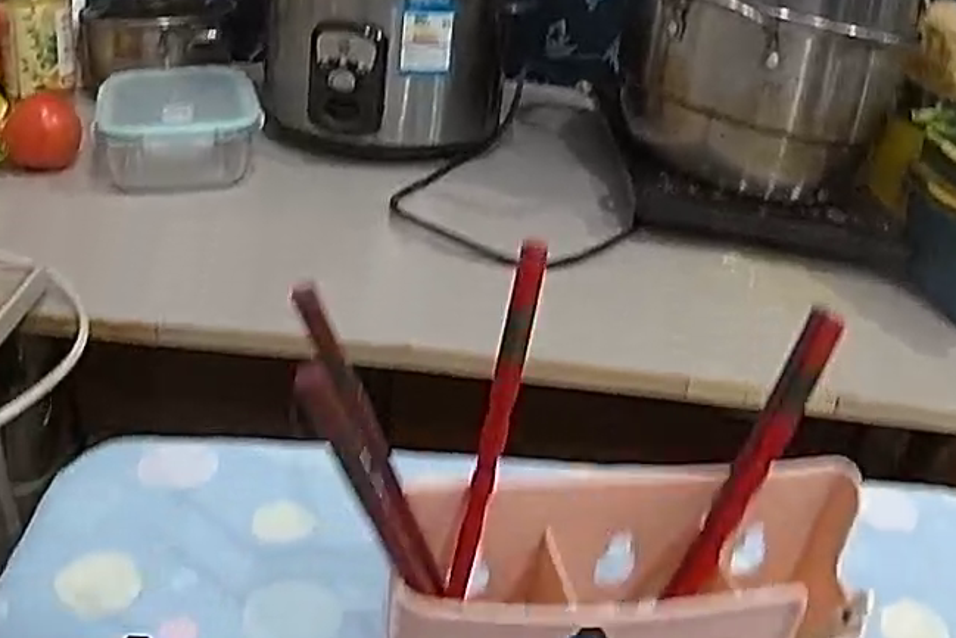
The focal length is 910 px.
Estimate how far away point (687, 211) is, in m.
0.735
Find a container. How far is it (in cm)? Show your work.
Position in the image: (165, 124)
Edge pixels: (94, 132), (261, 125)
Apparent size = √((261 − 94)² + (132 − 125)²) = 167 px
Physical size ≈ 14.4 cm
Depth = focal length × physical size / apparent size = 910 × 14.4 / 167 = 78.5 cm
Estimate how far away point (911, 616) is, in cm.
44.5
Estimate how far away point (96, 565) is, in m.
0.473
